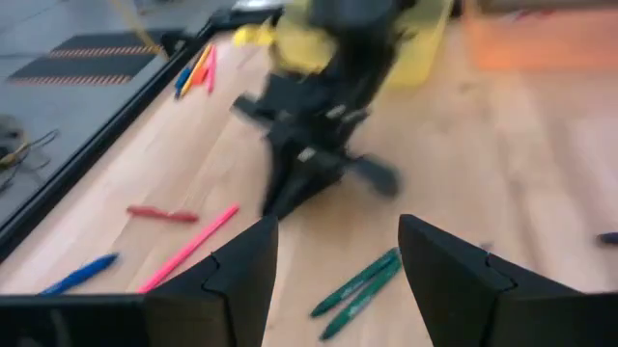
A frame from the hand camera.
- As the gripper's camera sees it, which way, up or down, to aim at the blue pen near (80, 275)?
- Down
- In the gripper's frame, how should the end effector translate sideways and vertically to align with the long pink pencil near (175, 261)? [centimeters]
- Left: 13.5 cm, down: 11.5 cm
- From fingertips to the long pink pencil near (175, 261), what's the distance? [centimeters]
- Around 22.7 cm
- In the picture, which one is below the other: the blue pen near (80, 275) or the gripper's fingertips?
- The blue pen near (80, 275)
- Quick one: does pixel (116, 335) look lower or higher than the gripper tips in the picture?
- Lower
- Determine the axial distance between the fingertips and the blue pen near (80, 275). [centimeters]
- Around 13.9 cm
